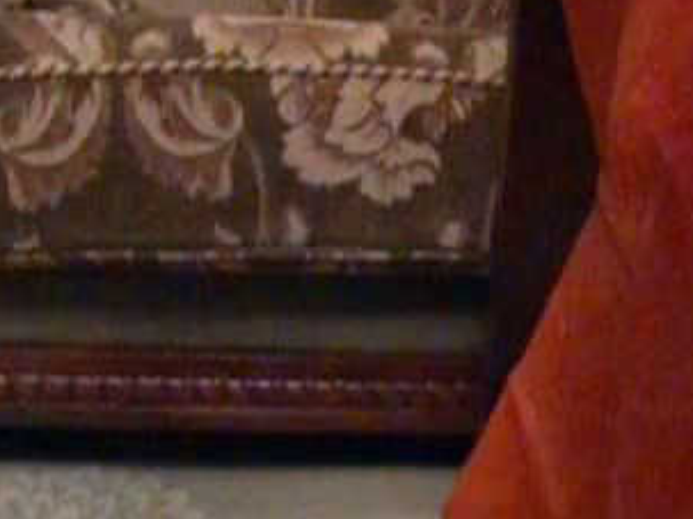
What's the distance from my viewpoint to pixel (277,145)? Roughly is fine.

Maybe 87 centimetres.

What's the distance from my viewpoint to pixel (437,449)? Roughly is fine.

Maybe 116 centimetres.

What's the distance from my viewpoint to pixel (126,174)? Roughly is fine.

Maybe 86 centimetres.

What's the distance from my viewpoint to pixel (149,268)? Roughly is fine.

Maybe 88 centimetres.

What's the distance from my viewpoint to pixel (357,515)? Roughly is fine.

Maybe 100 centimetres.

